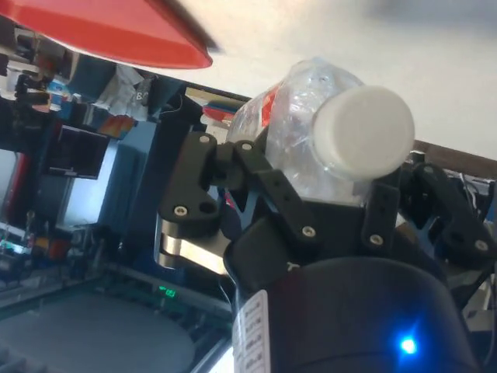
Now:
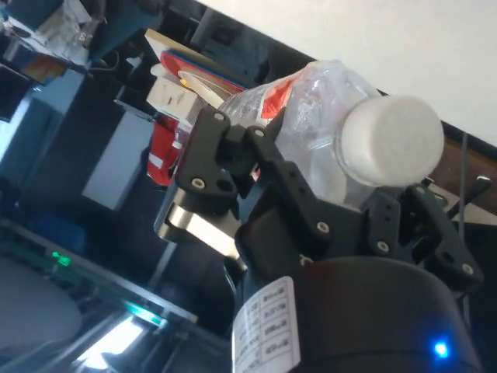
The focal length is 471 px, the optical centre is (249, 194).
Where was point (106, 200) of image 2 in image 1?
hidden
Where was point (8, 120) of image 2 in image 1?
[96, 177]
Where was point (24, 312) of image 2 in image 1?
[141, 349]
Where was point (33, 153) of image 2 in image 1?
[126, 198]
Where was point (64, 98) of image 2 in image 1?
[143, 142]
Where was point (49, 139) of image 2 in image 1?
[137, 183]
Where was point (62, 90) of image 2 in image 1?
[140, 136]
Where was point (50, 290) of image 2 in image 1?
[161, 323]
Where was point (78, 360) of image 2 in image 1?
out of view
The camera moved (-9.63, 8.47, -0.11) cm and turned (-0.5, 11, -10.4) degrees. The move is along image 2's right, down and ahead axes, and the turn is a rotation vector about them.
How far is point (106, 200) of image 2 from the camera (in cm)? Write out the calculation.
In image 1: hidden, so can't triangulate
Depth by eye: about 486.1 cm
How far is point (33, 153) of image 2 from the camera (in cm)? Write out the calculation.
In image 1: (126, 198)
Lens distortion: small
Corrected for the turn = (126, 198) rotated by (0.5, -11, 10.4) degrees = (25, 162)
Parallax in y = 162 - 153 = 9 px, too small to triangulate
Depth by eye: about 467.2 cm
